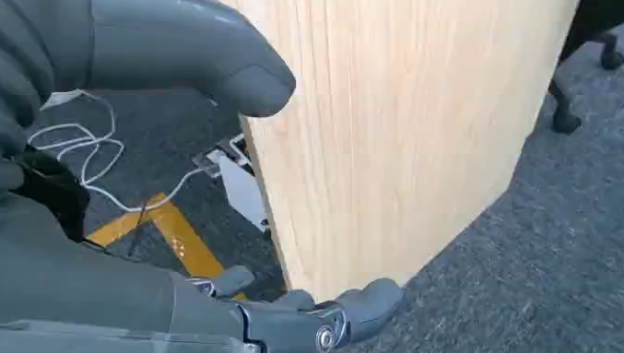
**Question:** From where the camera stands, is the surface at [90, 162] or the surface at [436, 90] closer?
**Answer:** the surface at [436, 90]

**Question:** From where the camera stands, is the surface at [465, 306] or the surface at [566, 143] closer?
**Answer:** the surface at [465, 306]

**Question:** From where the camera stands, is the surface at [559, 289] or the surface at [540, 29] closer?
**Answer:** the surface at [540, 29]

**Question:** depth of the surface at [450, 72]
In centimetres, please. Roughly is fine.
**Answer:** about 47cm

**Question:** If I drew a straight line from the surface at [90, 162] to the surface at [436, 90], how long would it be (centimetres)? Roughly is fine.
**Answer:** about 93cm

